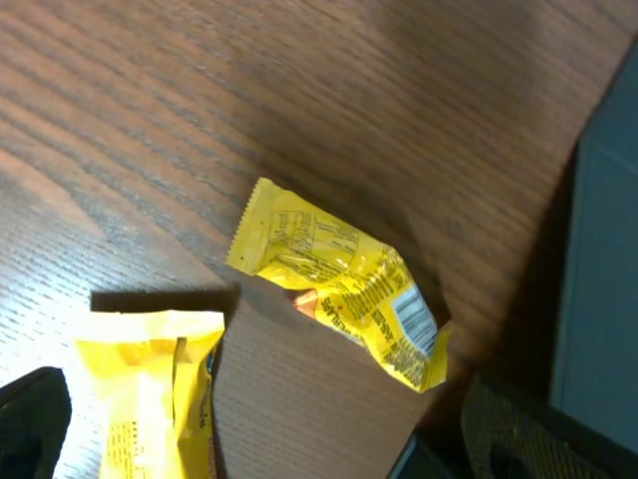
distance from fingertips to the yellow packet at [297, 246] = 8 cm
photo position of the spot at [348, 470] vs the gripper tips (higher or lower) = lower
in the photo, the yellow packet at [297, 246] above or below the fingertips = above
